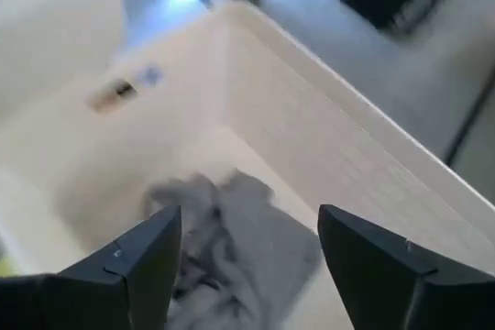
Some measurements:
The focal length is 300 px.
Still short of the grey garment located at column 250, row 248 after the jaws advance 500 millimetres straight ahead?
no
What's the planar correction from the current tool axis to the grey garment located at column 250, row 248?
right: 18 millimetres; down: 180 millimetres
